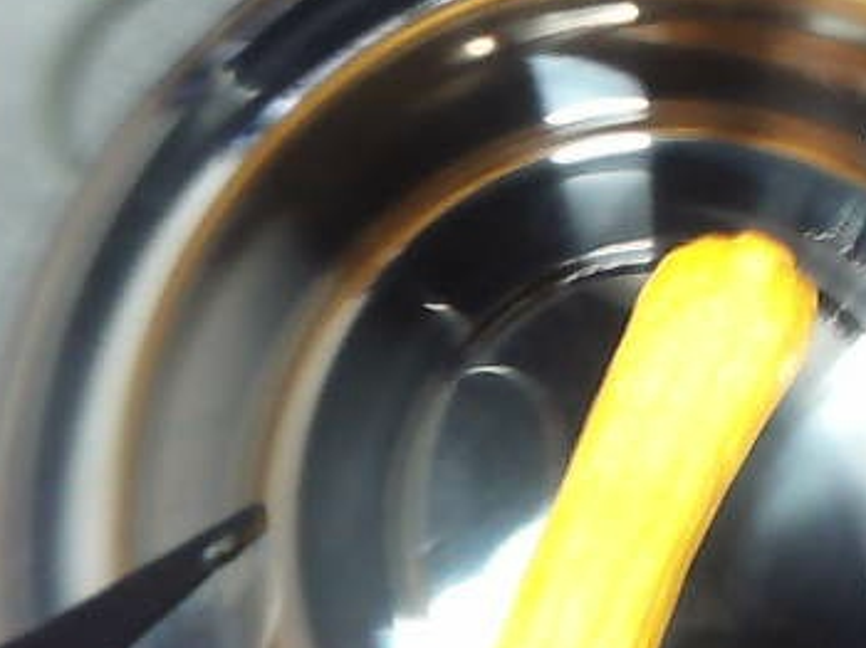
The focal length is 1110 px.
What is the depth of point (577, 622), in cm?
22.5
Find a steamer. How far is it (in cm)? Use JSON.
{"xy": [87, 349], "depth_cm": 19.7}
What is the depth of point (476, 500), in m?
0.294
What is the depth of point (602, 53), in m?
0.250
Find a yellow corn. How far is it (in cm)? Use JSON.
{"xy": [647, 493], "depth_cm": 23.0}
